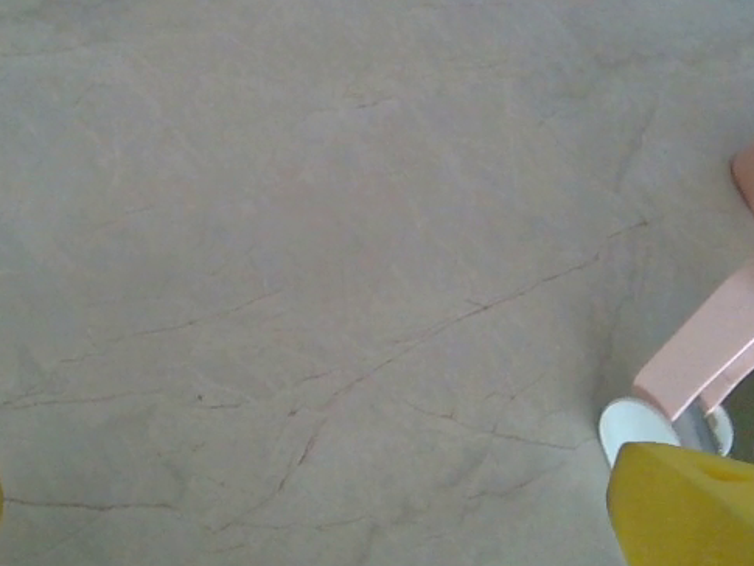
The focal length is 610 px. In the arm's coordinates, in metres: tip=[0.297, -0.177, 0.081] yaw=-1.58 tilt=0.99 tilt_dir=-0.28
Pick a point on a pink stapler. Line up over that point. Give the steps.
Pink stapler: pixel (745, 330)
Spot straight below the gripper: (201, 507)
Error right in the picture ≈ 0.122 m
Error up in the picture ≈ 0.039 m
Picture right, in the arm's axes = (cos(yaw), sin(yaw)) = (cos(-1.58), sin(-1.58)) = (-0.009, -1.000)
Picture up, in the arm's axes = (-sin(yaw), cos(yaw)) = (1.000, -0.009)
Move = error right × picture right + error up × picture up = 0.122 × (-0.009, -1.000) + 0.039 × (1.000, -0.009) = (0.038, -0.122) m
New position = tip + move = (0.297, -0.177) + (0.038, -0.122) = (0.335, -0.299) m
Distance to move = √(0.038² + (-0.122)²) = 0.128 m
Lined up before moving (within 0.02 m)? 0.128 ≥ 0.02, so no
